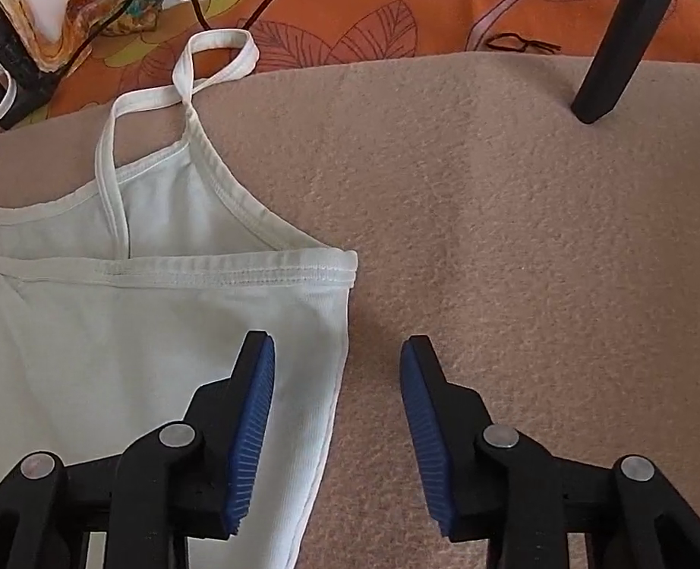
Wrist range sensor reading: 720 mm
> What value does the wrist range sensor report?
720 mm.
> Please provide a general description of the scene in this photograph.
A white garment with thin straps lies on a brownish, felt-like surface, with two black gripper jaws with blue pads in the foreground. Behind the surface is an orange patterned fabric with leaf designs. A dark, leg-like object stands near the upper right.
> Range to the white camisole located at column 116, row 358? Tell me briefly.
About 153 millimetres.
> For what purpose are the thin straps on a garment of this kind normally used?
Holding it up over the shoulders.
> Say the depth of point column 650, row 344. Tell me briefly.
Estimated at 120 millimetres.
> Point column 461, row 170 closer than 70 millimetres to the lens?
no
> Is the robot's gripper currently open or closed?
The gripper is open.
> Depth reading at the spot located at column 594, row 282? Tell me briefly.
That's 131 millimetres.
